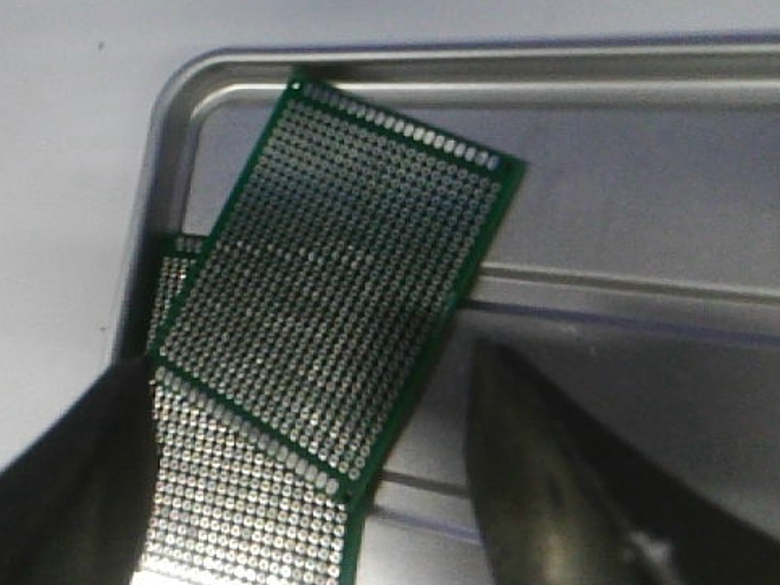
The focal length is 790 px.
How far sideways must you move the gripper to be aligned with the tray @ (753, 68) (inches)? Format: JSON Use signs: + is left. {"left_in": -3.5}
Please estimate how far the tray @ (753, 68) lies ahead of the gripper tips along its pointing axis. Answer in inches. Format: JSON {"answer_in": 2.4}
